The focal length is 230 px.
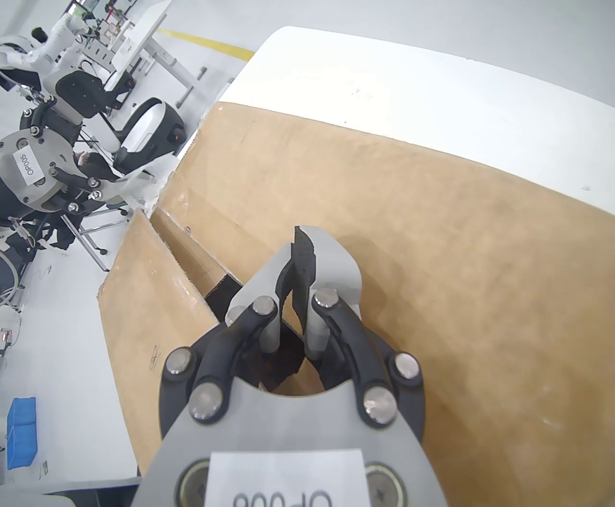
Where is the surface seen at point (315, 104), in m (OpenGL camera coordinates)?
(0.022, 0.229, -0.382)

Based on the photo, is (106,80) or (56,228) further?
(106,80)

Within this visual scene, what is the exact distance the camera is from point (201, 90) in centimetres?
204.4

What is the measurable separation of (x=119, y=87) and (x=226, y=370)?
4736 millimetres

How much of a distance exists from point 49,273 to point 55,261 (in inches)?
7.53

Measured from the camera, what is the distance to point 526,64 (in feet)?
2.499

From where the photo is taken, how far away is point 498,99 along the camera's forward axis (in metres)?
0.232

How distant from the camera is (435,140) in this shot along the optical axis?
25.9 cm

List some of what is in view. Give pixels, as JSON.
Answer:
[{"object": "box", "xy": [433, 239]}]

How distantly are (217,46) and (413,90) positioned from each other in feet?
8.914

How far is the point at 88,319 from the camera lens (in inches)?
76.37

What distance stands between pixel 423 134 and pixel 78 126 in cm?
39.6

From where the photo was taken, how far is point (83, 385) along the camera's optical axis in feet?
5.481

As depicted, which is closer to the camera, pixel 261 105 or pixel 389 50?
pixel 389 50

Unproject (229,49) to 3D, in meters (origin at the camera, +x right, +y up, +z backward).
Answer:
(-0.652, 1.734, -2.008)

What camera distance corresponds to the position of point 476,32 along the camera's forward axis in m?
0.893

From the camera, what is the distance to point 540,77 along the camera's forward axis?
2.389 feet

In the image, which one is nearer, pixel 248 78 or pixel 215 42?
pixel 248 78
